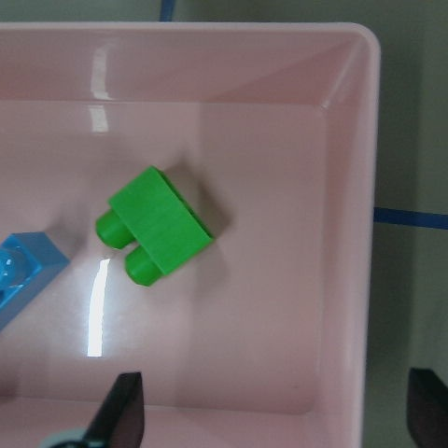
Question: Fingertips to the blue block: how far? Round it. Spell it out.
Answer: Eighteen centimetres.

